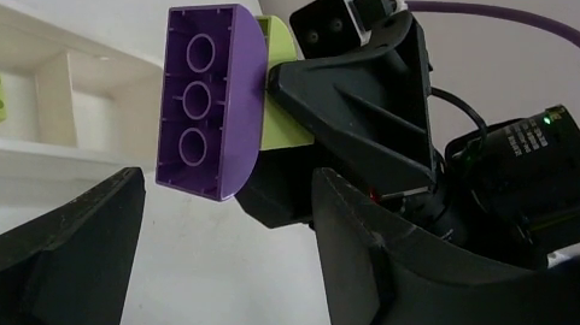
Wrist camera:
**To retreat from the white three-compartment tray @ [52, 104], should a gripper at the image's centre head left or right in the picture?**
right

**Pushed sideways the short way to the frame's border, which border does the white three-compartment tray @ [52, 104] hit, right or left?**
left

